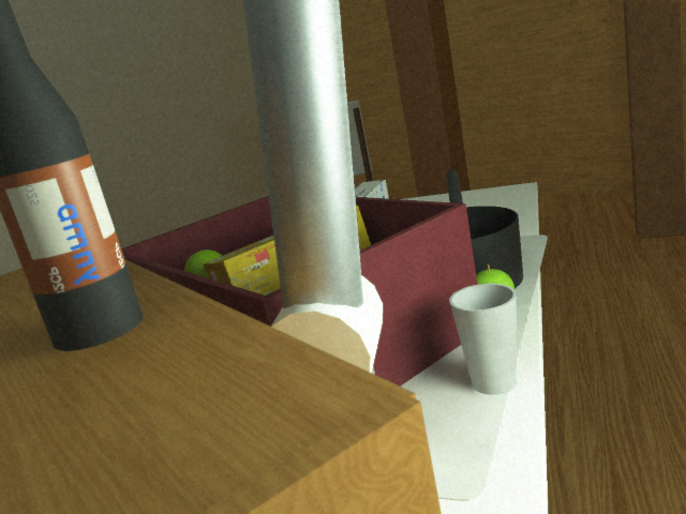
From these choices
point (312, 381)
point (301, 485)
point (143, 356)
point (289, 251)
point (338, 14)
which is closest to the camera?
point (301, 485)

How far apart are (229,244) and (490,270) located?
0.413 metres

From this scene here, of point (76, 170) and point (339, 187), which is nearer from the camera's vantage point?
point (76, 170)

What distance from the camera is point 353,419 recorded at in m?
0.254

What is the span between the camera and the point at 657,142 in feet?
8.615

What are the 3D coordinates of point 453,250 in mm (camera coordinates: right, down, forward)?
(133, -8, 736)

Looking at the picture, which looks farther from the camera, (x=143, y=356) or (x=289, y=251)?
(x=289, y=251)

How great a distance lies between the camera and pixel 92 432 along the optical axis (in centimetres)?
28.9

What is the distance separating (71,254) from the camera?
37.3 centimetres

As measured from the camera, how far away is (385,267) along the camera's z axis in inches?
26.19

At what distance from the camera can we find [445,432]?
0.606m

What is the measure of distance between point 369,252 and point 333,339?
0.205 meters

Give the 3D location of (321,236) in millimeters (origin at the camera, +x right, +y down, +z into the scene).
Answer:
(-16, -15, 446)

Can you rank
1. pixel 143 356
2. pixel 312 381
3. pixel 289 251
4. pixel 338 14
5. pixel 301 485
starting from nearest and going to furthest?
pixel 301 485 → pixel 312 381 → pixel 143 356 → pixel 338 14 → pixel 289 251

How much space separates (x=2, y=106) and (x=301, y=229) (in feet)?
0.659

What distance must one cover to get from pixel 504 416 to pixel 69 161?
0.462 metres

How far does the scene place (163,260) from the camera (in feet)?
3.001

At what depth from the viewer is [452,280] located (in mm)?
741

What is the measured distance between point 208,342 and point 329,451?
0.480 feet

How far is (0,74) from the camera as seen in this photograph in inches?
13.72

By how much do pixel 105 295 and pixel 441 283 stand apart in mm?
432

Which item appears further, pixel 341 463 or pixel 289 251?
pixel 289 251

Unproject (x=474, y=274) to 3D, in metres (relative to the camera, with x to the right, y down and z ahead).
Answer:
(0.164, 0.022, 0.767)
